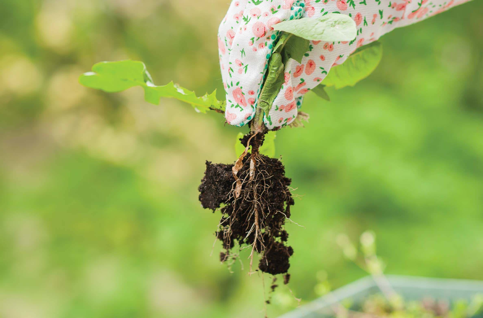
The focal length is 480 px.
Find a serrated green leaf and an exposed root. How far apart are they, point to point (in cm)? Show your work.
Serrated green leaf: pixel (142, 78), depth ~ 38.6 cm
Exposed root: pixel (251, 205), depth ~ 37.2 cm
Gap across the image ~ 13.3 cm
Depth gap = 38.6 - 37.2 = 1.4 cm
Distance = sqrt(gap across the image**2 + depth gap**2) = sqrt(13.3**2 + 1.4**2) = 13.4 cm
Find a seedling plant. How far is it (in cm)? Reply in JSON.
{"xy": [255, 163], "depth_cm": 36.8}
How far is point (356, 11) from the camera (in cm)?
35.4
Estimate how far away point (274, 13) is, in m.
0.33
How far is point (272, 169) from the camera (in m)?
0.38
